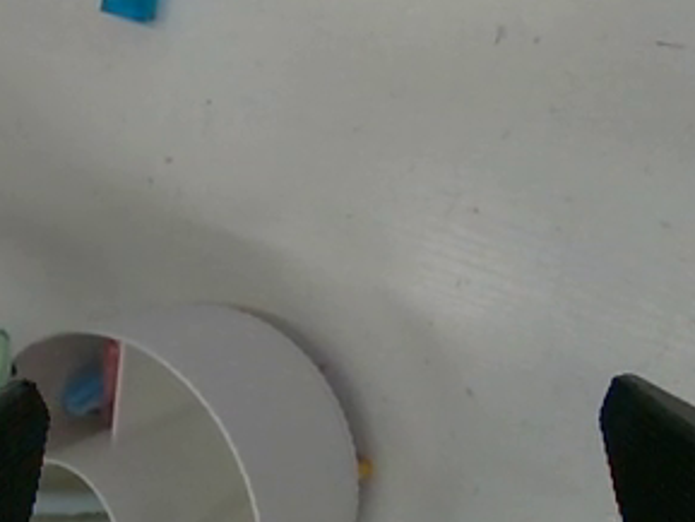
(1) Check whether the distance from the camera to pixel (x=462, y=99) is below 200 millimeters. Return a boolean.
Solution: false
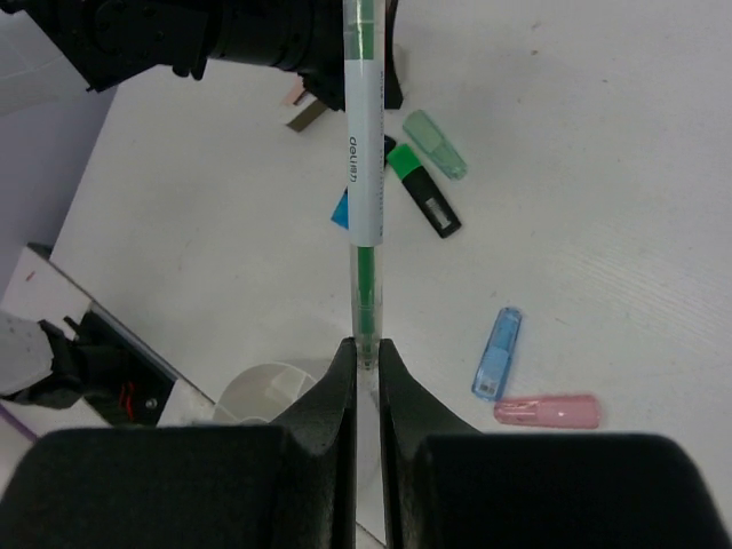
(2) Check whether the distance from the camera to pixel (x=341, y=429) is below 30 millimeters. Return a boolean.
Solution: false
